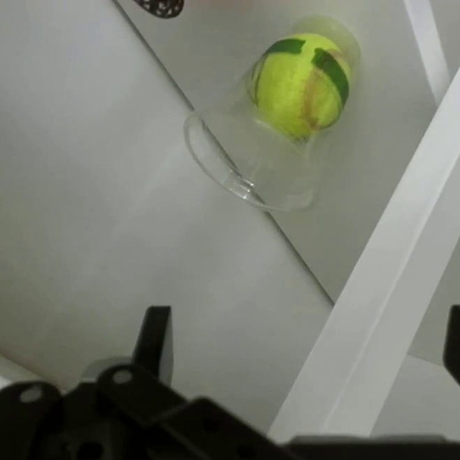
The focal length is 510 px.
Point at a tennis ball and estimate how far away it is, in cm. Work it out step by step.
Position in the image: (297, 82)
Edge pixels: (276, 42), (326, 127)
Apparent span = √((326 − 276)² + (127 − 42)²) = 99 px
Real span ≈ 5.9 cm
Distance = focal length × real span / apparent span = 510 × 5.9 / 99 = 30.4 cm
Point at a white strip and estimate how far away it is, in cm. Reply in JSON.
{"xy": [338, 394], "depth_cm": 23.6}
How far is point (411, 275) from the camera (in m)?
0.266
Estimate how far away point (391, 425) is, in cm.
74.7
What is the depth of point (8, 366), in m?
0.384
